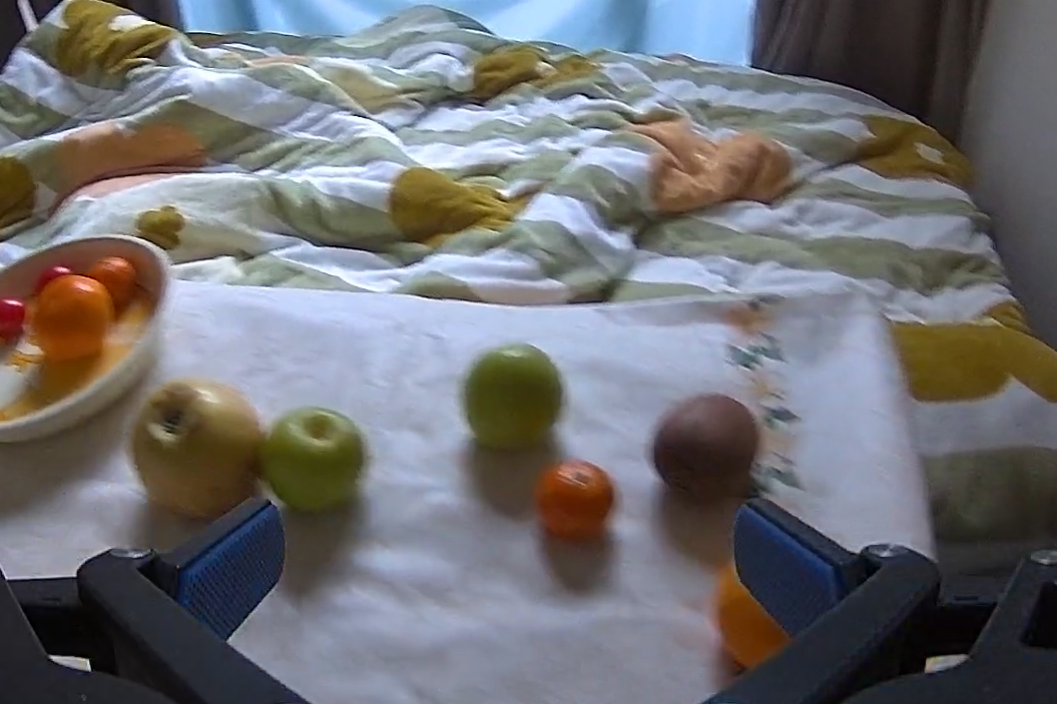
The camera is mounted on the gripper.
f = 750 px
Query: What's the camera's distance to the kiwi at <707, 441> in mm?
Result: 329 mm
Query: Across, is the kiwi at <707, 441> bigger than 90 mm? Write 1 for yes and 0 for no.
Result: 0
